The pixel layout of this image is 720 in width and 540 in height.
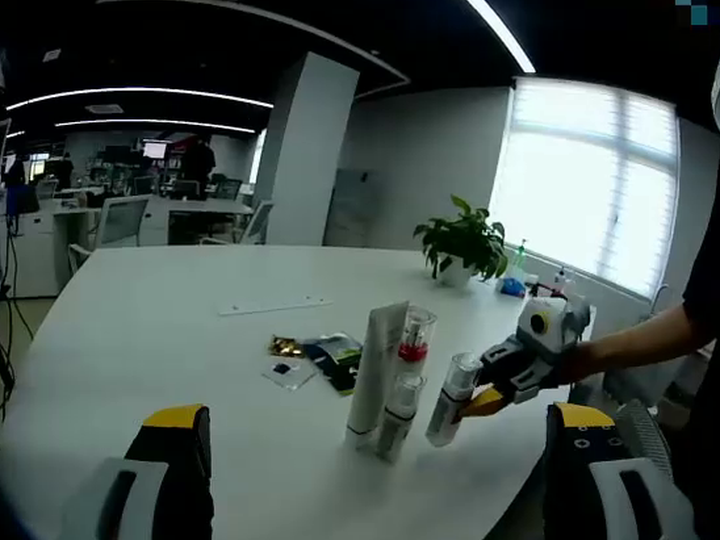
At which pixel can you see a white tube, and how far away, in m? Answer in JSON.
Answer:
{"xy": [379, 385], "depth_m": 0.256}

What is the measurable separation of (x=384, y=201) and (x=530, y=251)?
6.255 feet

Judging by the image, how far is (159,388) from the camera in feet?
0.944

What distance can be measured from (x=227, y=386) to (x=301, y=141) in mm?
2936

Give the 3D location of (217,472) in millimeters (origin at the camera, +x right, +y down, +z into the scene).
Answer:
(-155, 207, 204)

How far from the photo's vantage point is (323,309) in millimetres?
659

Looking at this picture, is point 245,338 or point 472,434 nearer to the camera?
point 472,434

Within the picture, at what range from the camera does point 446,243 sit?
3.483 feet

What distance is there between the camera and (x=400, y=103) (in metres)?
3.228

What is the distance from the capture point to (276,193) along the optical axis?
2828mm

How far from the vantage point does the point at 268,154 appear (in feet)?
9.599

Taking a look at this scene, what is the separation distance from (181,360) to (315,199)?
9.656ft

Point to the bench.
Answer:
[125,348]

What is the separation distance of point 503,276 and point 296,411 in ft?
3.848

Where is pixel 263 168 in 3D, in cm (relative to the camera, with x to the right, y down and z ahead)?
(-115.3, -119.7, 300.3)

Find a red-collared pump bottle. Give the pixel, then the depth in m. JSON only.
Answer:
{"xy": [406, 398], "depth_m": 0.242}

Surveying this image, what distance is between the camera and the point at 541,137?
195.4 centimetres

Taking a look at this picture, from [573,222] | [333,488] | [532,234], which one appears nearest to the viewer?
[333,488]

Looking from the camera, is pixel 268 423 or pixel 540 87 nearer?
pixel 268 423

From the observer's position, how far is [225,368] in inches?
14.78
